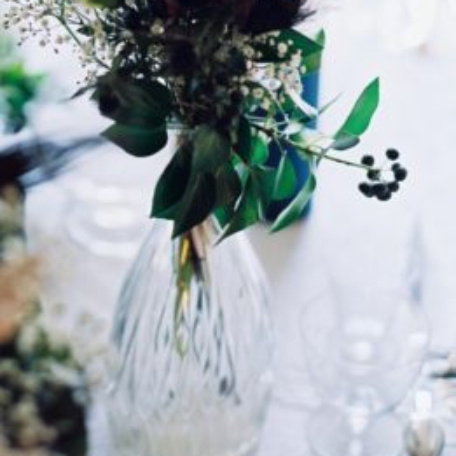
Is the glass rim @ (x=373, y=294) more in the foreground than point (x=432, y=86)?
Yes
For the log: distance between the glass rim @ (x=373, y=294) and point (x=231, y=278) in inches? No need to be exact.
5
Q: distance between point (x=432, y=86) and point (x=252, y=44) in inches? No need to be exact.
22
what is distance of point (x=252, y=44) to the camera
Measure in inches. No need to be exact.
40
What distance separates point (x=221, y=14) from the camera in inches? No need to be exact.
39
From where this photo was taken, how far away is point (x=231, y=278) in inches? No need to be exact.
43
